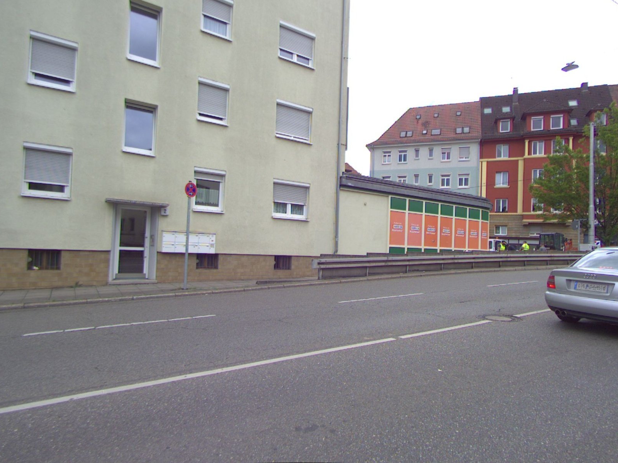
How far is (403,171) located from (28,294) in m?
48.2

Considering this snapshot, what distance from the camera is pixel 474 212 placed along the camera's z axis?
21.0m

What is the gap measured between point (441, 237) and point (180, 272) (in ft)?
43.1

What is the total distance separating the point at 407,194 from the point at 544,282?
11541 millimetres

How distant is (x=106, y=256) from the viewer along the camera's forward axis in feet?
36.4

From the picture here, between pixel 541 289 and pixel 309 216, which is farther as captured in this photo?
pixel 309 216

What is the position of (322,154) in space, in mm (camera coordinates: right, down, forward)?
(534, -3002, 15410)

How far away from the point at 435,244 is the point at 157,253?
43.8ft

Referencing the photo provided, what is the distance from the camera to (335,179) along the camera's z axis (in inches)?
617

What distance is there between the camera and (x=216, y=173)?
13.0 metres

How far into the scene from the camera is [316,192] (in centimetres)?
1520

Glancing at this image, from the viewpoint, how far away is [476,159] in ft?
160

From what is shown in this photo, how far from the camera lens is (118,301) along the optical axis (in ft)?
28.4

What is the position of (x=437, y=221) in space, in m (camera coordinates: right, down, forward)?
(6.45, -0.48, 19.26)

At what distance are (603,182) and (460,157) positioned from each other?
76.0ft

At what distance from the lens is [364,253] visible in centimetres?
1419

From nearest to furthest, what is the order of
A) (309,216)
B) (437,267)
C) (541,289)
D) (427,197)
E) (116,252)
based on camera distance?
(541,289) < (116,252) < (309,216) < (437,267) < (427,197)

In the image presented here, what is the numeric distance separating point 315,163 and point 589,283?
10660 millimetres

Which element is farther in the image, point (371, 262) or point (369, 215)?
point (369, 215)

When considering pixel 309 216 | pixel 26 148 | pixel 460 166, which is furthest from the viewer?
pixel 460 166

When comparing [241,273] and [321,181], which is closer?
[241,273]

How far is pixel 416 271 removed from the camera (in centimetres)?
1508

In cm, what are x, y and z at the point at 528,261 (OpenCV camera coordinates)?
(1155, 151, 2021)
